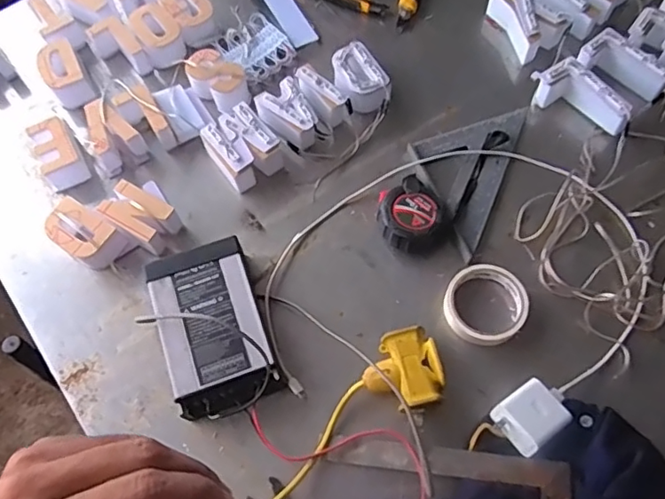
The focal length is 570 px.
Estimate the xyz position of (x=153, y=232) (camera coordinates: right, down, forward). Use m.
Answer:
(-0.214, -0.021, 0.685)

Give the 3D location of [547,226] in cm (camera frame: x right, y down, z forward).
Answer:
(26.1, -2.8, 69.9)

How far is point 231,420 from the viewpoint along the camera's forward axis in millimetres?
616

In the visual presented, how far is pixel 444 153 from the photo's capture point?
0.75m

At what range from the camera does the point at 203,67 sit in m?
0.79

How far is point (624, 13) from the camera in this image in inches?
31.97

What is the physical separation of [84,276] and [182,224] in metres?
0.13

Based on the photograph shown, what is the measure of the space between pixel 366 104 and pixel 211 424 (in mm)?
446

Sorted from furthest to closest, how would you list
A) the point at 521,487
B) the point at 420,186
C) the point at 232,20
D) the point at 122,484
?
the point at 232,20, the point at 420,186, the point at 521,487, the point at 122,484

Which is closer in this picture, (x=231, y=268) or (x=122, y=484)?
(x=122, y=484)

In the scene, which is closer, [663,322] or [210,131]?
[663,322]

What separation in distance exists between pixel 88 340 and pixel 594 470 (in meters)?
0.56

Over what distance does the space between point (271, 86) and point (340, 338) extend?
37.3 cm

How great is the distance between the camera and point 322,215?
73.2 cm

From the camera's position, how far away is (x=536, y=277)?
2.207 ft

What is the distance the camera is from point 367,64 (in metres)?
0.78

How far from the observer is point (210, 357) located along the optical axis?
606mm

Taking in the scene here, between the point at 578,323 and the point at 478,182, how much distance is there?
211 mm

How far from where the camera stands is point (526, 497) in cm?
55.1

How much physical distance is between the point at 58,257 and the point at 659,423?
72.4cm

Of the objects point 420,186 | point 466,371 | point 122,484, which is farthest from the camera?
point 420,186

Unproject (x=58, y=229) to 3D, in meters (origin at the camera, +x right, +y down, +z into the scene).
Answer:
(-0.327, -0.024, 0.685)

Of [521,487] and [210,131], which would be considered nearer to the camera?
[521,487]
